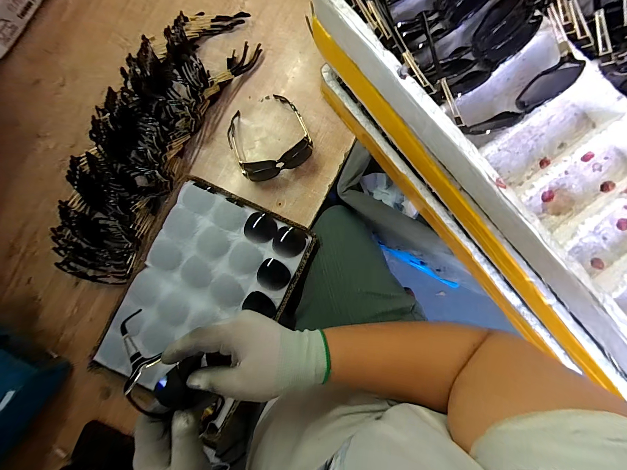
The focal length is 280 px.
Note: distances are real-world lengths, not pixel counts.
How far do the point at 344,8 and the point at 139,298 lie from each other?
55.7 centimetres

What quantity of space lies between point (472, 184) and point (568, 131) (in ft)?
0.478

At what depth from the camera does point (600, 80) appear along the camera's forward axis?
31.6cm

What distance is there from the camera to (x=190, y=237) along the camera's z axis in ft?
1.707

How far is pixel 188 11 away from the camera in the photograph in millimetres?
606

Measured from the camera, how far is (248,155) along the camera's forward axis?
1.862ft

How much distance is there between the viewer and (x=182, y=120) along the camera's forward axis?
1.817ft

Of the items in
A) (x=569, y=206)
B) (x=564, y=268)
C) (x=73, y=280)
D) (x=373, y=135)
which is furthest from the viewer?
(x=73, y=280)

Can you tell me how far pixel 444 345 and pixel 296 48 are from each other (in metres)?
0.615

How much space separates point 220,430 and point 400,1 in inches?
27.20

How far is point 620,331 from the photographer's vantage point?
0.909 ft

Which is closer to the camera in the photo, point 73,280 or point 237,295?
point 237,295

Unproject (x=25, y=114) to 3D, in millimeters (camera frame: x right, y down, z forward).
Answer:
(-657, -275, 635)

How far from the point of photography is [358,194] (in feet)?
1.787

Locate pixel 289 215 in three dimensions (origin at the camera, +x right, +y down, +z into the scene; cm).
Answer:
(-4.7, -3.9, 55.1)

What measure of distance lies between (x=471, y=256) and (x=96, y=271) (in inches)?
28.05

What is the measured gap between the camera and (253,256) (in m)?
0.511

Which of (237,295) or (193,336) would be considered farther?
(237,295)

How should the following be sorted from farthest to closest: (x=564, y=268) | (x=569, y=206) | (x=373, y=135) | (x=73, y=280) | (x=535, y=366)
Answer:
1. (x=73, y=280)
2. (x=373, y=135)
3. (x=569, y=206)
4. (x=564, y=268)
5. (x=535, y=366)

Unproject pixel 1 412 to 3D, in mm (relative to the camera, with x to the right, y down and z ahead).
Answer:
(-497, 282, 443)

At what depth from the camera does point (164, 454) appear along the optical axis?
11.08 inches

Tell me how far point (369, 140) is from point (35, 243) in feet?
2.386

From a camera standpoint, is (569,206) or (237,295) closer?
(569,206)
